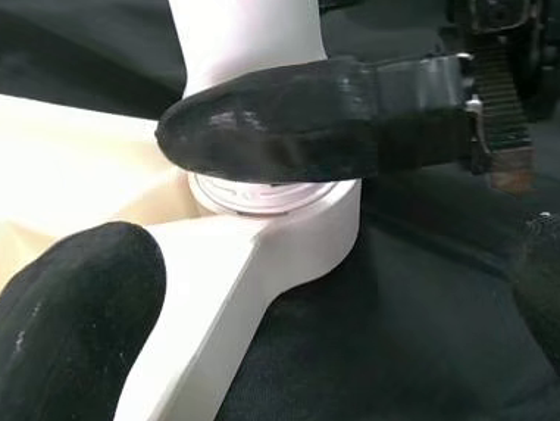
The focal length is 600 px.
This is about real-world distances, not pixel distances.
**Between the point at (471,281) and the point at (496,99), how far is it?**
roughly 12.9 centimetres

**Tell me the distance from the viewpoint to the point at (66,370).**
The depth is 6.8 centimetres.

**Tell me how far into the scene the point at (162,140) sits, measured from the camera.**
About 15.6 centimetres from the camera.

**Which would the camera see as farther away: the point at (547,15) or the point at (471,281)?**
The more distant is the point at (471,281).

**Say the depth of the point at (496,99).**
Looks like 12.4 centimetres.

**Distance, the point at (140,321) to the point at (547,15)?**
Close to 10.0 centimetres.

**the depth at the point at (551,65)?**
12.8 centimetres or so.

